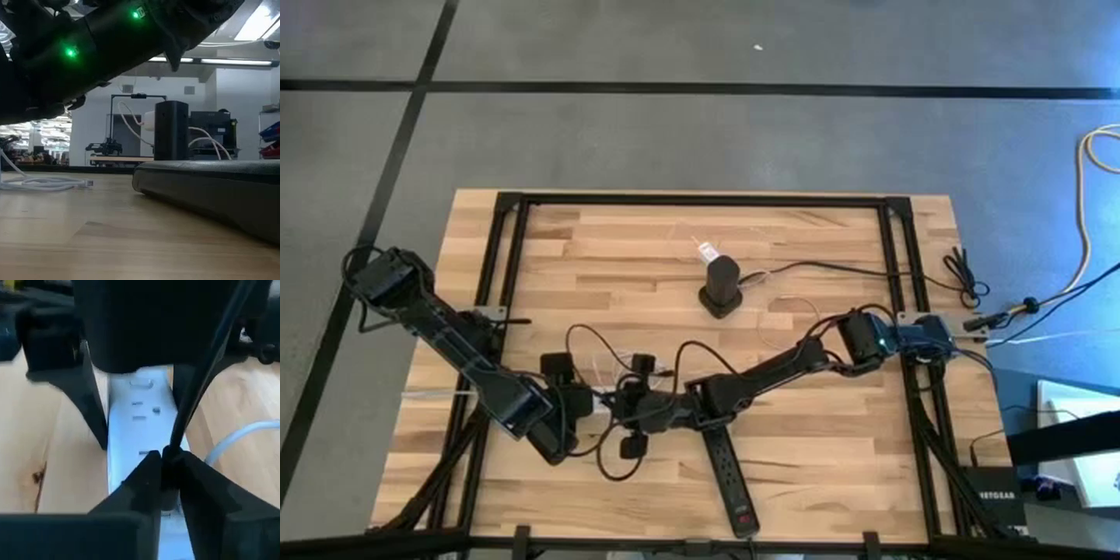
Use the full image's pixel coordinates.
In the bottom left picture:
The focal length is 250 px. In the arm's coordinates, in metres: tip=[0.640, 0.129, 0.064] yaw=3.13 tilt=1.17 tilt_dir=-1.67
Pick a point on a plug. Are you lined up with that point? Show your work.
Plug: pixel (167, 453)
Spot straight below the gripper: (140, 525)
Error right in the picture ~ -0.003 m
Error up in the picture ~ -0.001 m
Picture right, in the arm's axes = (cos(yaw), sin(yaw)) = (cos(3.13), sin(3.13)) = (-1.000, 0.012)
Picture up, in the arm's axes = (-sin(yaw), cos(yaw)) = (-0.012, -1.000)
Move = error right * picture right + error up * picture up = -0.003 * (-1.000, 0.012) + (-0.001) * (-0.012, -1.000) = (0.003, 0.001) m
Goal = tip + move = (0.640, 0.129) + (0.003, 0.001) = (0.643, 0.130) m
Distance to move = sqrt(0.003**2 + 0.001**2) = 0.003 m
Lined up (within 0.02 m)? 0.003 < 0.02, so yes
